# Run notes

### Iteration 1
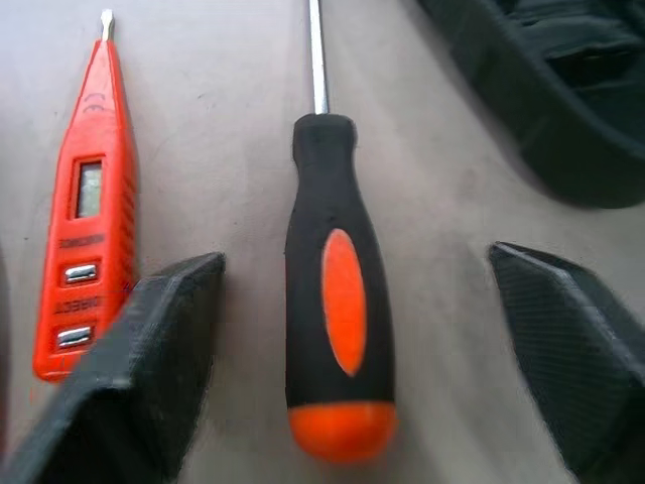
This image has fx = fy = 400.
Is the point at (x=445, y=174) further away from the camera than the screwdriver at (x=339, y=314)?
yes
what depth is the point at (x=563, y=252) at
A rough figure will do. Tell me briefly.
Roughly 109 millimetres.
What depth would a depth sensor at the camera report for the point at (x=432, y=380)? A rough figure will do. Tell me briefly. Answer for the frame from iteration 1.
Maybe 91 millimetres.

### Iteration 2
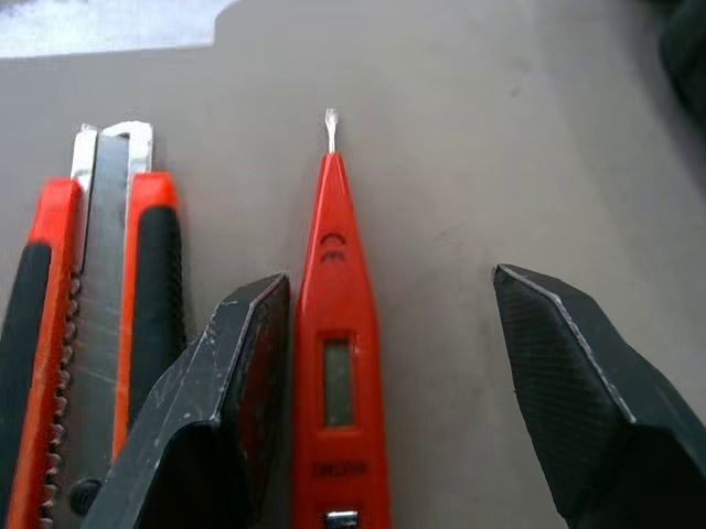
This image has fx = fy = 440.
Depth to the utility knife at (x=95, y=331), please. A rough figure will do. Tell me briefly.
Close to 91 millimetres.
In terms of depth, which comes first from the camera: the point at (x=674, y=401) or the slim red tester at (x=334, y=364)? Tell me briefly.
The point at (x=674, y=401), I think.
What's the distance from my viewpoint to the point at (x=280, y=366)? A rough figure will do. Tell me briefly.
Approximately 92 millimetres.
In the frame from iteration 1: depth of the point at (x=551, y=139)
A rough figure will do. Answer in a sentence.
The depth is 113 millimetres.
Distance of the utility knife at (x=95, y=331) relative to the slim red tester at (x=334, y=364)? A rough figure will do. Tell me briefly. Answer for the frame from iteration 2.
Around 52 millimetres, point to point.
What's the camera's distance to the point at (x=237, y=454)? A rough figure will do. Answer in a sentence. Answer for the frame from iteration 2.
The camera is 62 millimetres from the point at (x=237, y=454).
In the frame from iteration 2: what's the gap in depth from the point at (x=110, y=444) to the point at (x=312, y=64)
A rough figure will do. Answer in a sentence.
It's 49 millimetres deeper.
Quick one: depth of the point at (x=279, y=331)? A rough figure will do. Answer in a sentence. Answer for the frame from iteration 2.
It's 91 millimetres away.
